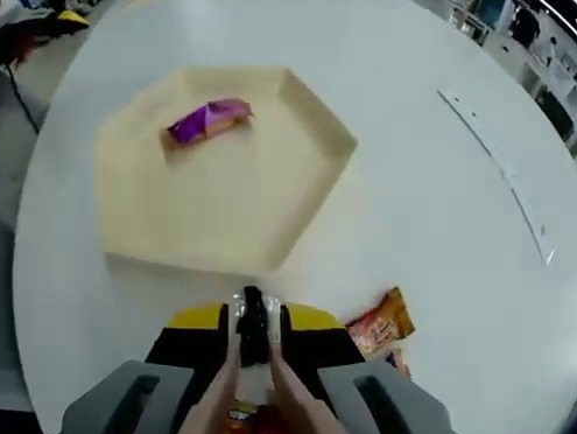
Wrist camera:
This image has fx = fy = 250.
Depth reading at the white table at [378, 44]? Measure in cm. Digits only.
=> 33.4
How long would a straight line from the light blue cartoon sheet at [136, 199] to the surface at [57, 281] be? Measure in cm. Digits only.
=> Not visible.
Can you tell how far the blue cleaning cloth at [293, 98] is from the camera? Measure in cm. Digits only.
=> Not found.
